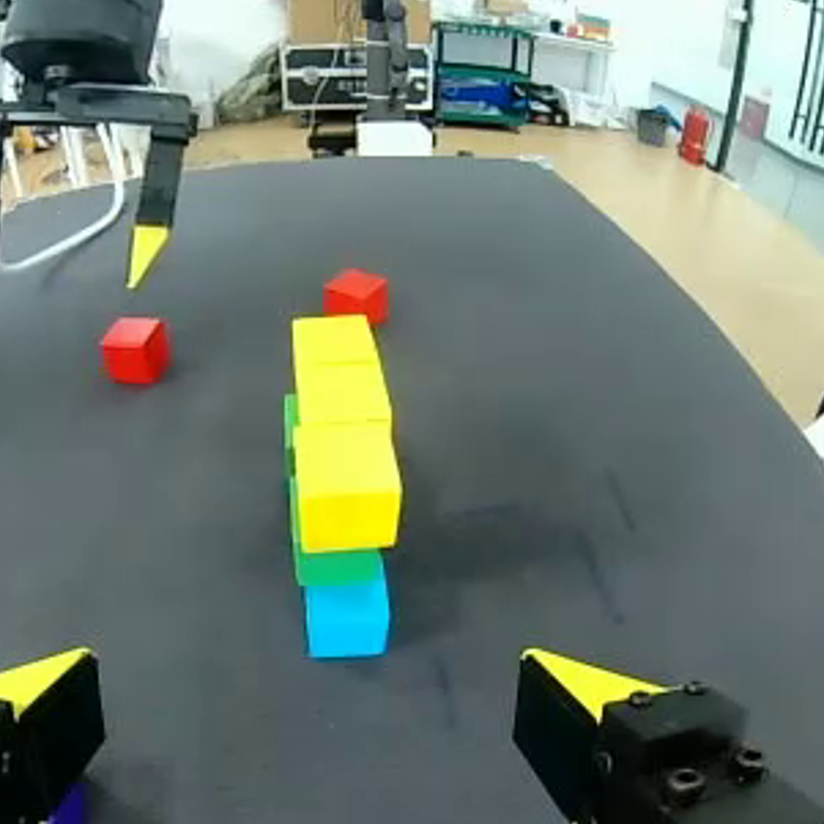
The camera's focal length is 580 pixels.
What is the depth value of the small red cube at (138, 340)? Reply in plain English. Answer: Approximately 32 centimetres.
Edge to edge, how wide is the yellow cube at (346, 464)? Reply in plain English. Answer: It measures about 3 centimetres.
